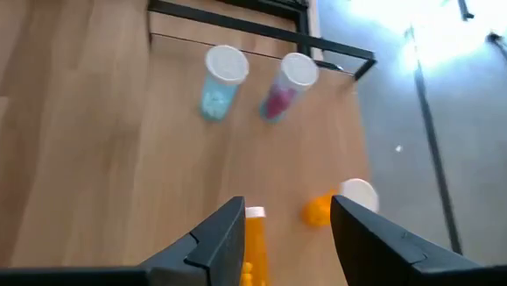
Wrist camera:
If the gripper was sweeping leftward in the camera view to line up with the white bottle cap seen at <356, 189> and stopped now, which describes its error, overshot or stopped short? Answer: overshot
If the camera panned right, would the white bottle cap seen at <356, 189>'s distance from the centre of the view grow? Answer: no
